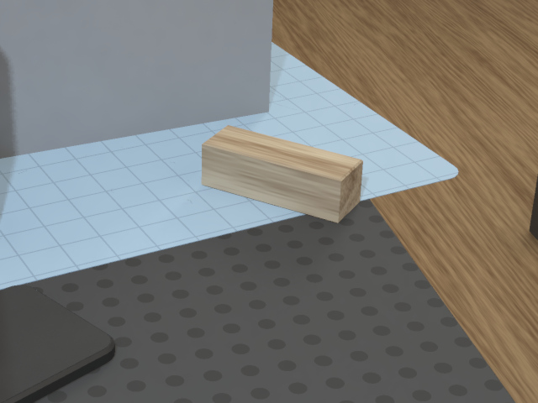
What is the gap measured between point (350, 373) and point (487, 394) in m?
0.062

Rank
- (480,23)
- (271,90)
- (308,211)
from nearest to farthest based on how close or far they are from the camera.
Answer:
(308,211)
(271,90)
(480,23)

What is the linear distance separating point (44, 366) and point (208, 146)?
20.0cm

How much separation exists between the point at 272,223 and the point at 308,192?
26 mm

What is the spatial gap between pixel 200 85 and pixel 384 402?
30.0cm

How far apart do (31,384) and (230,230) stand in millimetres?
174

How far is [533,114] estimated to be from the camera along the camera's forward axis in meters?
2.855

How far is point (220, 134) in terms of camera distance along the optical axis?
0.733 meters

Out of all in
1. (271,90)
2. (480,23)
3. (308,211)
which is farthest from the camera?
(480,23)

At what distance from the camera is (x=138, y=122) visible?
79.0cm

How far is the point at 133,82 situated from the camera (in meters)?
0.776

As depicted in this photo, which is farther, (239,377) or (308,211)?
(308,211)

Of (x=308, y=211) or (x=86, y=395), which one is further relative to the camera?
(x=308, y=211)

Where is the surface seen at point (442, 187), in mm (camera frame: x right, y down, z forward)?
(344, -27, 2528)

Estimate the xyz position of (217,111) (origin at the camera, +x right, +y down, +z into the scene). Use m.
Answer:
(-0.033, -0.057, 0.812)

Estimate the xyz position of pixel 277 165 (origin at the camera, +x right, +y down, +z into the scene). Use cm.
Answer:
(0.5, -2.0, 70.5)

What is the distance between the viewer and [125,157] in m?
0.766

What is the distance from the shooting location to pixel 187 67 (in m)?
0.788

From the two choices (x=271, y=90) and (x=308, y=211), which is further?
(x=271, y=90)

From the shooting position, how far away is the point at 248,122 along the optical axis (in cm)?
81.5

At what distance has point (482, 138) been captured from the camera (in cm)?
273.4

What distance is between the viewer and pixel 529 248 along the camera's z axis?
7.637 feet

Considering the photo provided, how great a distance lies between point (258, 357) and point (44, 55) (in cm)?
25.1
